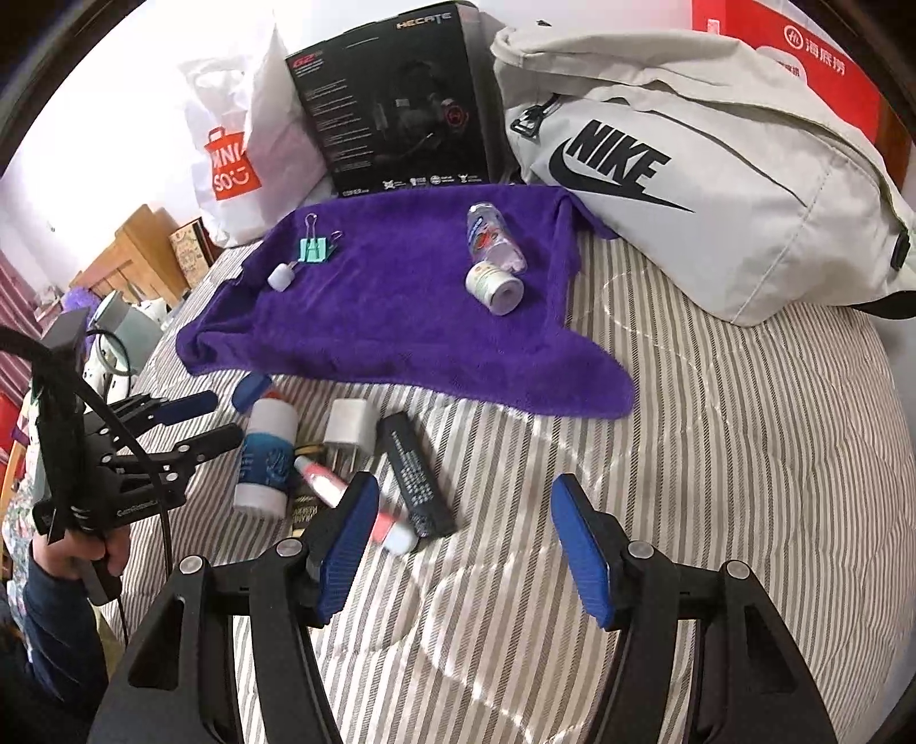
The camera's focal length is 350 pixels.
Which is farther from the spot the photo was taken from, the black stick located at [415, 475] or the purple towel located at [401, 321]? The purple towel is further.
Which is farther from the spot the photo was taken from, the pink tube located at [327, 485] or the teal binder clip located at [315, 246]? The teal binder clip is further.
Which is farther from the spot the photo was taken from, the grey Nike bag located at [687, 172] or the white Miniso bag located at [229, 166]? The white Miniso bag is further.
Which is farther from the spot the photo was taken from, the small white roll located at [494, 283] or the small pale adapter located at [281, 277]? The small pale adapter is further.
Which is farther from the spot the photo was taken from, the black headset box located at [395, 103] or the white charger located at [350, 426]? The black headset box is further.
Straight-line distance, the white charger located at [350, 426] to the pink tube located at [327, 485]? ~3.7 centimeters
